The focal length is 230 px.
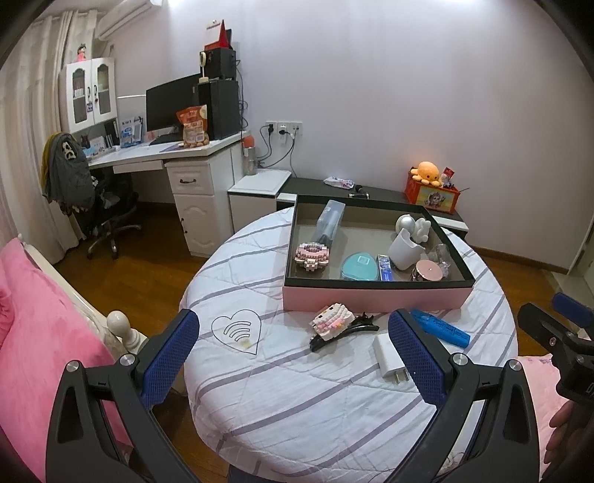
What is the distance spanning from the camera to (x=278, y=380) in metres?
0.214

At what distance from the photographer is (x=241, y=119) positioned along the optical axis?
1.351 m

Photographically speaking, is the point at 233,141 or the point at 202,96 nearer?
the point at 202,96

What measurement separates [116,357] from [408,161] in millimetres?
1723

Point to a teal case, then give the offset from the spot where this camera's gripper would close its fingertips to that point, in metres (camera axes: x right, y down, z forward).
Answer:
[360, 266], offset (0.097, -0.004, 0.181)

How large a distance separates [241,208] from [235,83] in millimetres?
813

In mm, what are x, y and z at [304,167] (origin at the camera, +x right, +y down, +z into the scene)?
(85, -528, 1501)

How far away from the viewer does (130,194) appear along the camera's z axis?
1513 mm

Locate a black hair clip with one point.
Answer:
(347, 330)

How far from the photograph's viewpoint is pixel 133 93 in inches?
53.05

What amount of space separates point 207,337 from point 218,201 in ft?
3.545

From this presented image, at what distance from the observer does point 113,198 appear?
1.329 m

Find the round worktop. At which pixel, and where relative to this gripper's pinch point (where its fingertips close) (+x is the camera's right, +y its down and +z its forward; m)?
[297,401], offset (0.007, 0.126, 0.064)

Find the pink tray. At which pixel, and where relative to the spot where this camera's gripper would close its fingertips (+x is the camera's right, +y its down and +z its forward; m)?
[370, 294], offset (0.099, 0.028, 0.139)

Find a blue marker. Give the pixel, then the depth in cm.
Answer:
[441, 328], 24.3 cm

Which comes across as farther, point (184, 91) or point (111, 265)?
point (111, 265)

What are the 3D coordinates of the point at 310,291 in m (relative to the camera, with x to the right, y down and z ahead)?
(0.022, 0.057, 0.272)

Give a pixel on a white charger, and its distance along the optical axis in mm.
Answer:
[388, 355], 219 mm

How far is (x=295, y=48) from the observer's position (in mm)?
1027

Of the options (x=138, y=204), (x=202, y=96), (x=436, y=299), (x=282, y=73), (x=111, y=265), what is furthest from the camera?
(x=138, y=204)

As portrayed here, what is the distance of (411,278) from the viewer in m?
0.292

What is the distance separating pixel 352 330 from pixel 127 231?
2149mm

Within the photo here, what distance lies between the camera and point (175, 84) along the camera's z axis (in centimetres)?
113.7
